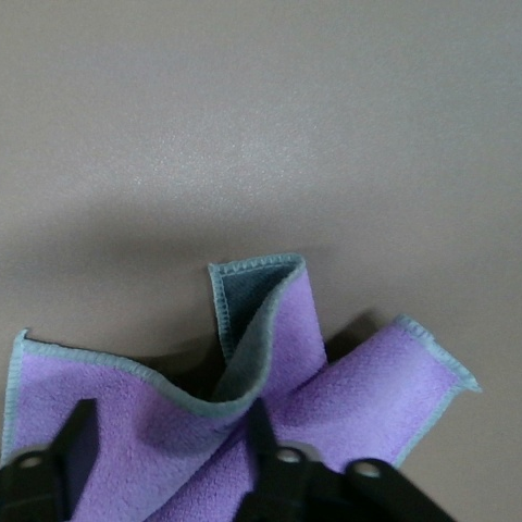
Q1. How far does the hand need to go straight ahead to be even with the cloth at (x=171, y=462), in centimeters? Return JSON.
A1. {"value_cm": 0.7}

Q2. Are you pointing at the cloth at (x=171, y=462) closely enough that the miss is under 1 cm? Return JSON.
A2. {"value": false}

